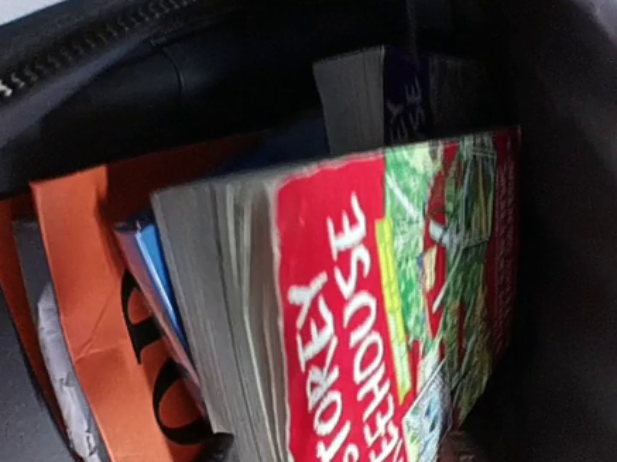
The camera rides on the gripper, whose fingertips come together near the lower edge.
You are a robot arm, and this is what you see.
(1) Am I, at my fingertips, closer than 4 centimetres to the orange folder at (89, 287)?
Solution: nope
(2) Checking: how far is the blue book at (148, 263) from my camera right now? Tell me briefly.
Solution: It's roughly 9.9 centimetres from the lens.
(3) Is the blue book at (148, 263) leftwards compared to the claw?
Solution: yep
